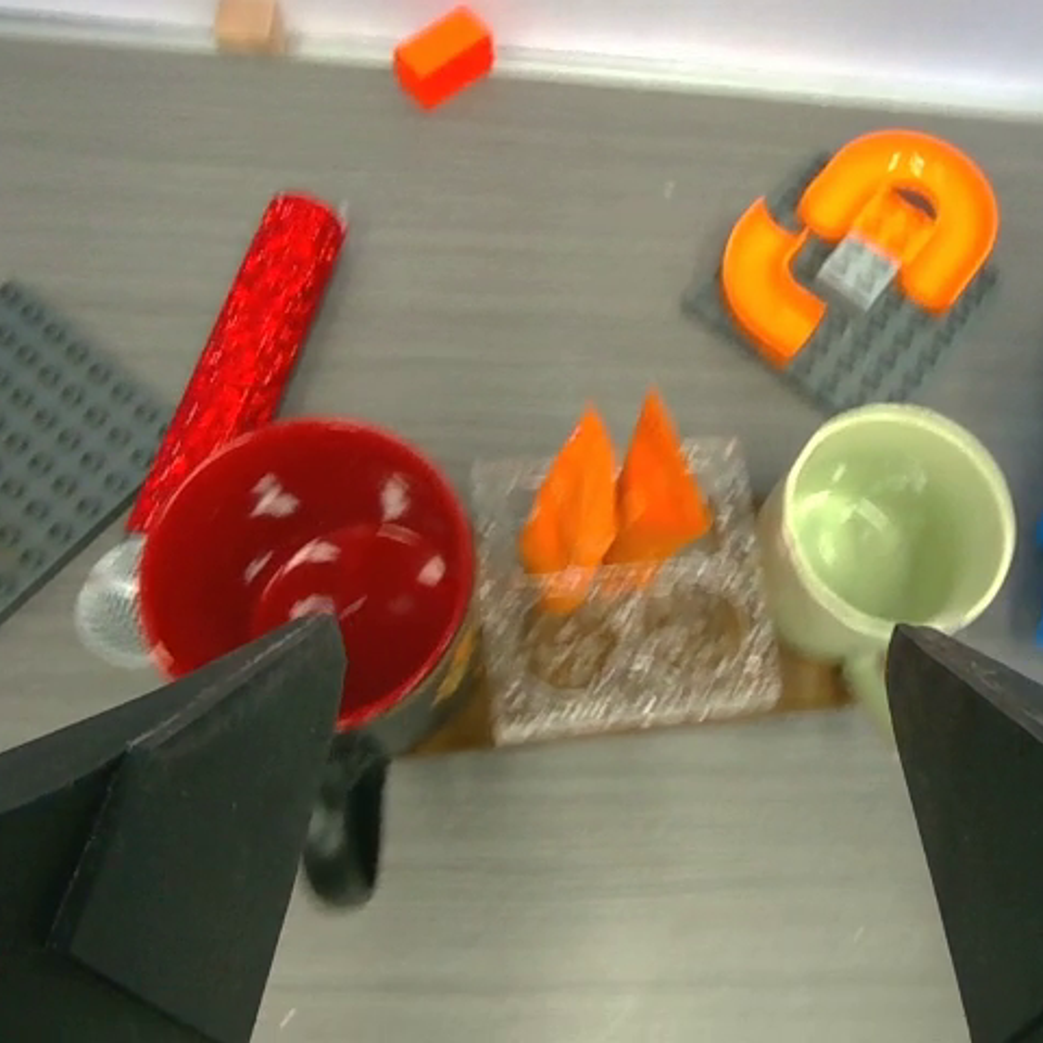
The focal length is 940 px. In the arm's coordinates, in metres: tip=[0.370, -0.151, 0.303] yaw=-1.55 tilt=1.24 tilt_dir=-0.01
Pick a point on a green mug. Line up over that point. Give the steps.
Green mug: at (900, 529)
Where the gripper would land: (550, 793)
Offset right in the image ≈ 0.148 m
Offset up in the image ≈ 0.109 m
Image right, in the arm's axes = (cos(yaw), sin(yaw)) = (cos(-1.55), sin(-1.55)) = (0.021, -1.000)
Image up, in the arm's axes = (-sin(yaw), cos(yaw)) = (1.000, 0.021)
Move = offset right * image right + offset up * image up = 0.148 * (0.021, -1.000) + 0.109 * (1.000, 0.021) = (0.112, -0.146) m
Target = tip + move = (0.370, -0.151) + (0.112, -0.146) = (0.482, -0.297) m
Distance to move = sqrt(0.112^2 + (-0.146)^2) = 0.184 m
Lined up to begin with (within 0.02 m)? 0.184 >= 0.02, so no
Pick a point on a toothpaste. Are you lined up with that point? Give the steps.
Toothpaste: at (244, 344)
Where the gripper would land: (550, 793)
Offset right in the image ≈ -0.148 m
Offset up in the image ≈ 0.195 m
Image right, in the arm's axes = (cos(yaw), sin(yaw)) = (cos(-1.55), sin(-1.55)) = (0.021, -1.000)
Image up, in the arm's axes = (-sin(yaw), cos(yaw)) = (1.000, 0.021)
Move = offset right * image right + offset up * image up = -0.148 * (0.021, -1.000) + 0.195 * (1.000, 0.021) = (0.192, 0.152) m
Target = tip + move = (0.370, -0.151) + (0.192, 0.152) = (0.562, 0.001) m
Distance to move = sqrt(0.192^2 + 0.152^2) = 0.245 m
Lined up (within 0.02 m)? 0.245 >= 0.02, so no
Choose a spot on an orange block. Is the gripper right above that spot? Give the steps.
Orange block: at (859, 227)
Where the gripper would land: (550, 793)
Offset right in the image ≈ 0.151 m
Offset up in the image ≈ 0.281 m
Image right, in the arm's axes = (cos(yaw), sin(yaw)) = (cos(-1.55), sin(-1.55)) = (0.021, -1.000)
Image up, in the arm's axes = (-sin(yaw), cos(yaw)) = (1.000, 0.021)
Move = offset right * image right + offset up * image up = 0.151 * (0.021, -1.000) + 0.281 * (1.000, 0.021) = (0.284, -0.145) m
Target = tip + move = (0.370, -0.151) + (0.284, -0.145) = (0.654, -0.296) m
Distance to move = sqrt(0.284^2 + (-0.145)^2) = 0.319 m
Lined up (within 0.02 m)? 0.319 >= 0.02, so no
